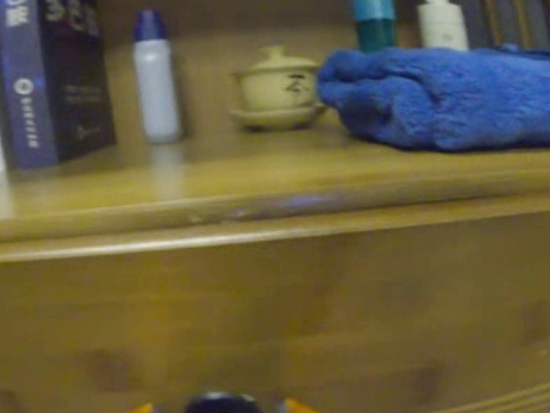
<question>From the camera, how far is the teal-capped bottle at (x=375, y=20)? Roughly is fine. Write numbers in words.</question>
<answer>fifteen inches</answer>
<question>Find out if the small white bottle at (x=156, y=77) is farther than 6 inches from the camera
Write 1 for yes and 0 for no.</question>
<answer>1</answer>
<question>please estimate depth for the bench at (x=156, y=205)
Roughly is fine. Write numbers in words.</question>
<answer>six inches</answer>
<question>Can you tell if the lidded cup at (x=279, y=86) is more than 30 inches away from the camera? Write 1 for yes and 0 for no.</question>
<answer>0</answer>
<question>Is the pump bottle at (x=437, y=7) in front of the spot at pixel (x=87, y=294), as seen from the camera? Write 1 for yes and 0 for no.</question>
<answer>0</answer>
